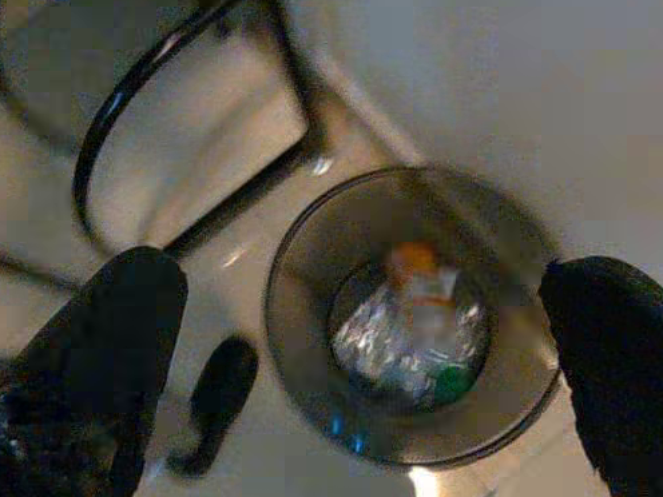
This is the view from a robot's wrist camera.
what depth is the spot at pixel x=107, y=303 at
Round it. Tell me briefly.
Approximately 8 cm.

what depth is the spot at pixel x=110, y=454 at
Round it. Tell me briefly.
Approximately 7 cm.

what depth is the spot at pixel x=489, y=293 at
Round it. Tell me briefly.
Approximately 61 cm.

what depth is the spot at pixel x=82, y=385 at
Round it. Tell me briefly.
Approximately 7 cm.

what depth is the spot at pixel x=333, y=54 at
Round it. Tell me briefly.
Approximately 61 cm.

